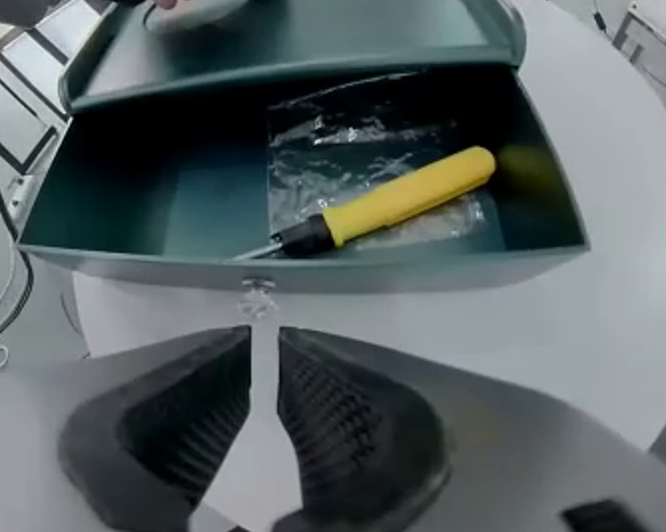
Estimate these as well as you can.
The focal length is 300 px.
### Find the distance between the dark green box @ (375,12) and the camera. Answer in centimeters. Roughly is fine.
approx. 12 cm

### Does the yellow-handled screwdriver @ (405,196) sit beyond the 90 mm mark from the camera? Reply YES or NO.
YES

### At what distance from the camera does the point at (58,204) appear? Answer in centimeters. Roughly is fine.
approx. 12 cm

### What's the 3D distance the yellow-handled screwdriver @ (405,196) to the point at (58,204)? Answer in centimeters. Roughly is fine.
approx. 19 cm

